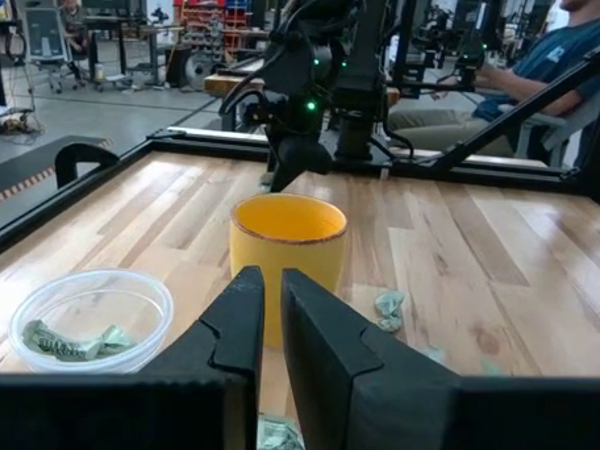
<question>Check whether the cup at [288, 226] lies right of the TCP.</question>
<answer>yes</answer>
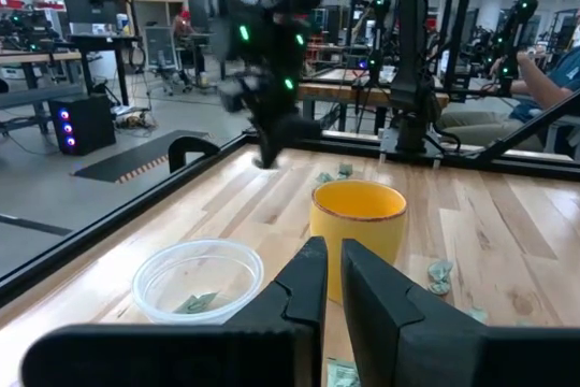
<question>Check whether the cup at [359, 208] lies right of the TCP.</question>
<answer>yes</answer>
